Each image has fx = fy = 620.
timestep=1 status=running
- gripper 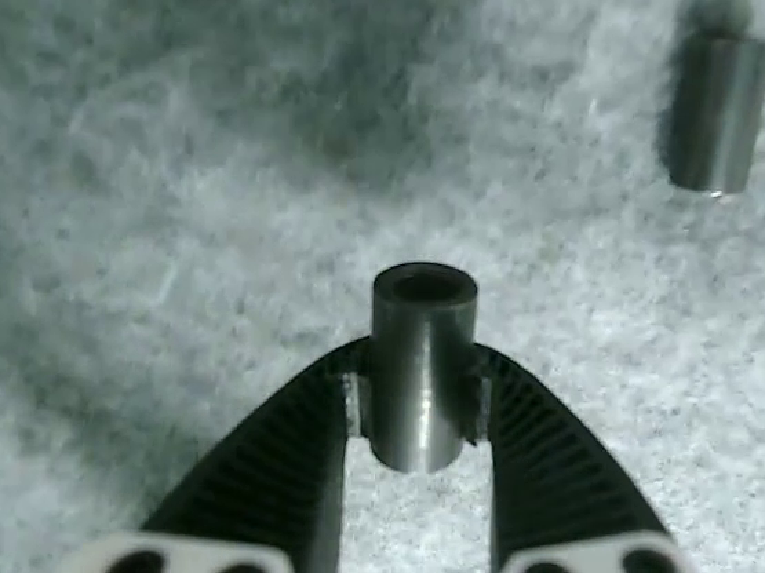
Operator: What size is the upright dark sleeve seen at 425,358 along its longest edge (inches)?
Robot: 1.5 inches
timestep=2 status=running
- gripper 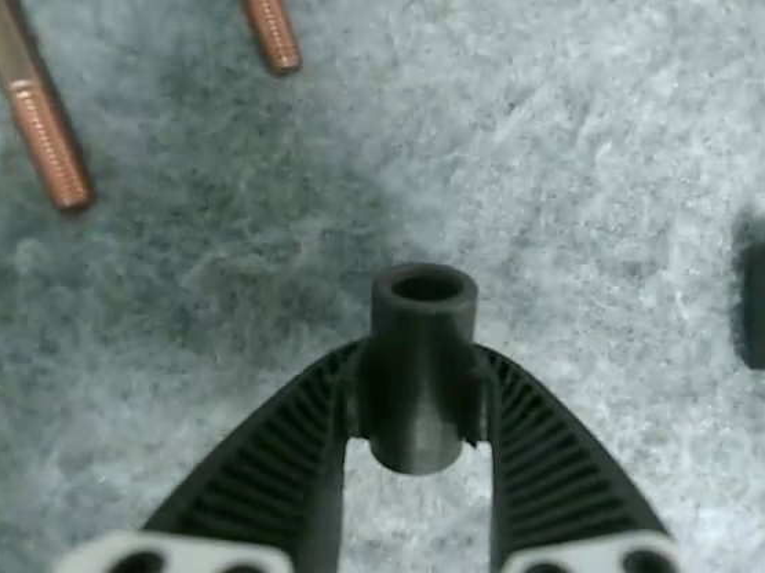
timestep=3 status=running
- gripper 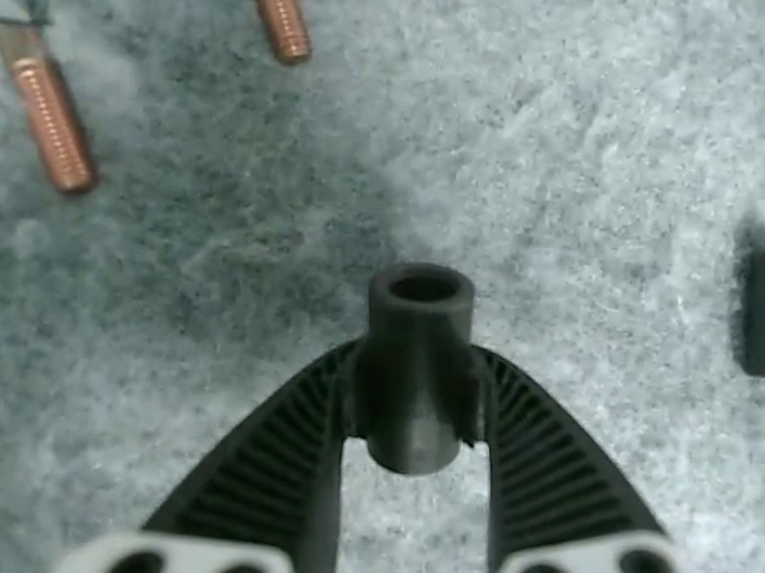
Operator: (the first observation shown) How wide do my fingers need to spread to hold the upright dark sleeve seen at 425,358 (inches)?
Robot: 0.9 inches
